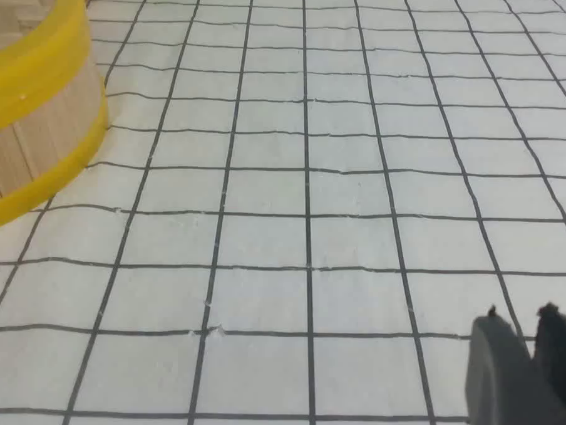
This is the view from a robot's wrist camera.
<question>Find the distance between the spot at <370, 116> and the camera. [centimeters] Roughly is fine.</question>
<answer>around 40 cm</answer>
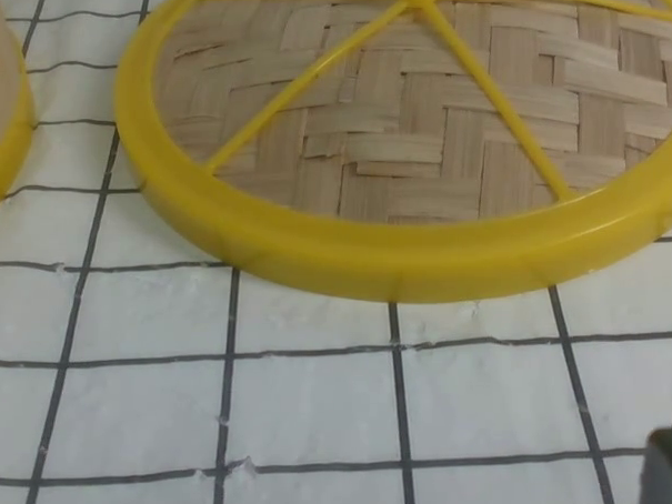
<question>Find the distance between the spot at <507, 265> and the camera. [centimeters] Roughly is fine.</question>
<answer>around 30 cm</answer>
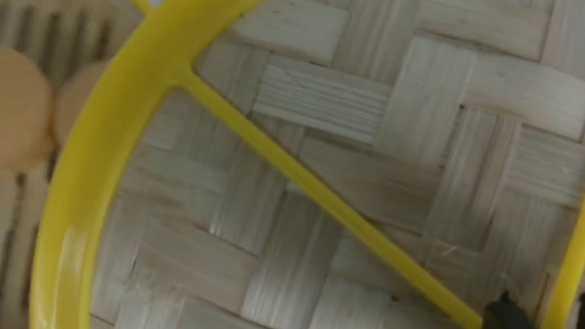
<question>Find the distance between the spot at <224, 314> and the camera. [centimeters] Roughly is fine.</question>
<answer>around 14 cm</answer>
